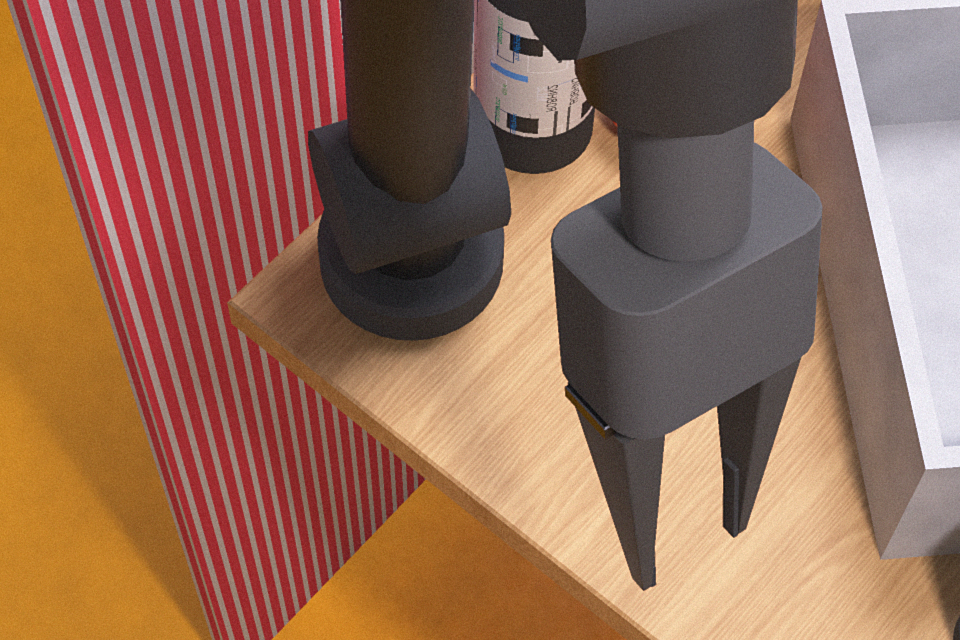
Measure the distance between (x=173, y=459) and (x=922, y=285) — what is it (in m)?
0.622

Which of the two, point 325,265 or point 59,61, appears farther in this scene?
point 325,265

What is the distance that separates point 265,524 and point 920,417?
0.881 m

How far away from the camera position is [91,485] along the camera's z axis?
2.046 meters

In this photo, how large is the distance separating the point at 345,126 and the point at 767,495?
316 mm

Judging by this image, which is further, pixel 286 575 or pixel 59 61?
pixel 286 575

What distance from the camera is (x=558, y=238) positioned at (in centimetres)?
61.8

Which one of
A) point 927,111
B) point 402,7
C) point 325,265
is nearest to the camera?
point 402,7

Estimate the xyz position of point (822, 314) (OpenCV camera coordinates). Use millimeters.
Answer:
(205, -3, 1153)

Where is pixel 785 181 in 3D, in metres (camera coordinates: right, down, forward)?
(0.099, -0.045, 0.627)

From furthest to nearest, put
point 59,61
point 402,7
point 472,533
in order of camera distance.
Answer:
point 472,533
point 59,61
point 402,7

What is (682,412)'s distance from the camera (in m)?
0.635

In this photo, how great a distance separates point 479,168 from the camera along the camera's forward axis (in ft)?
3.450

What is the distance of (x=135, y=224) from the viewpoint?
1.233m

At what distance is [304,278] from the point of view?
45.72 inches

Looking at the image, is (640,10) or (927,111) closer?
(640,10)

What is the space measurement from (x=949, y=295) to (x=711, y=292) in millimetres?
593

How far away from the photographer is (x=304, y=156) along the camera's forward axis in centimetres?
136.6

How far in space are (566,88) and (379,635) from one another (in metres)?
0.969

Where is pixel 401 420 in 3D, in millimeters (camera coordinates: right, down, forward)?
(-45, 58, 1116)

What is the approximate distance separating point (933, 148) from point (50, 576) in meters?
1.135

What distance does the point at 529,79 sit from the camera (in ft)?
3.657

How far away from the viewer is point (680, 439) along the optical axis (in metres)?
1.112
